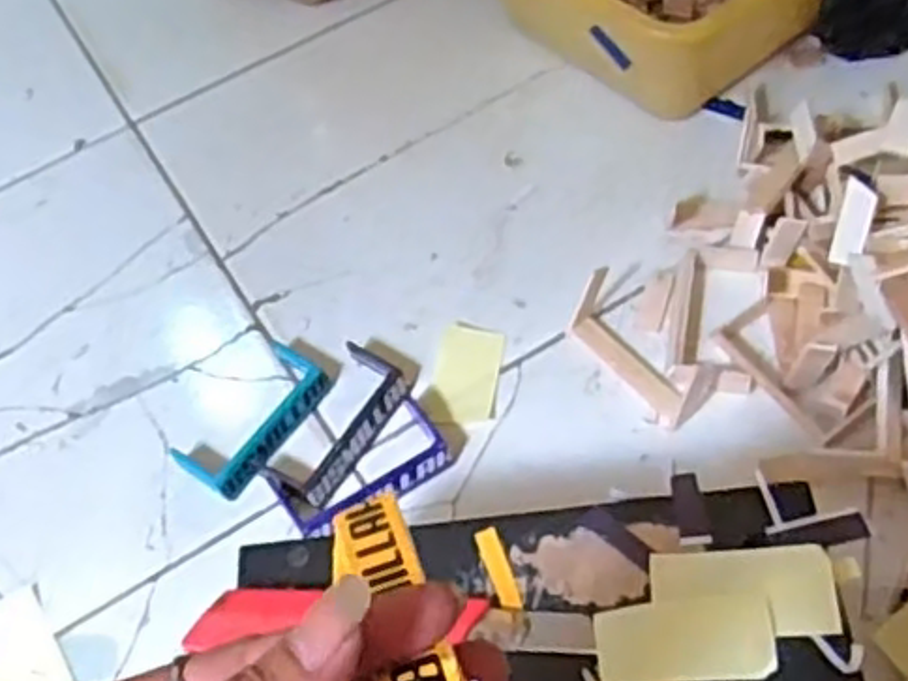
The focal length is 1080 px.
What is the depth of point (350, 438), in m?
0.71
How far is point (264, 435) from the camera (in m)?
0.72
